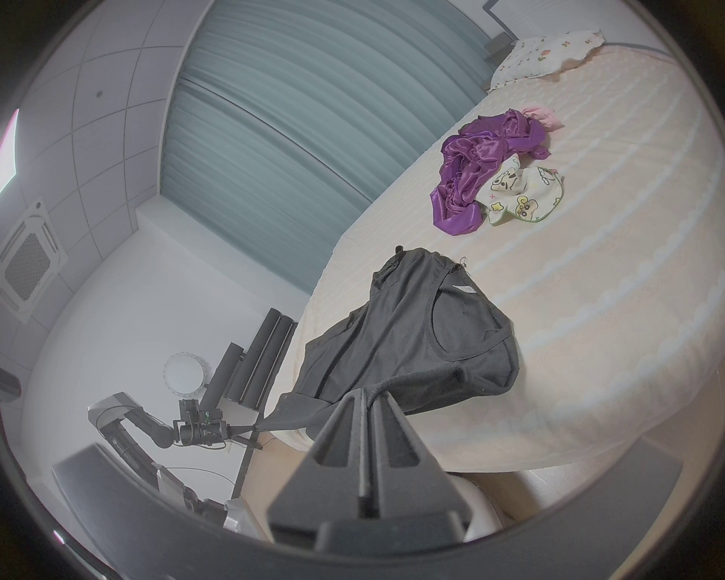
Check if the spot at (485, 162) is closer to camera than the spot at (241, 230).
yes
Find the distance between the spot at (318, 240) and the spot at (485, 162). Answer in meters.
2.00 m
Distance, the spot at (234, 291) to the spot at (454, 169) in meters?
2.59 m
farther from camera: the spot at (356, 206) than the spot at (454, 169)?
yes
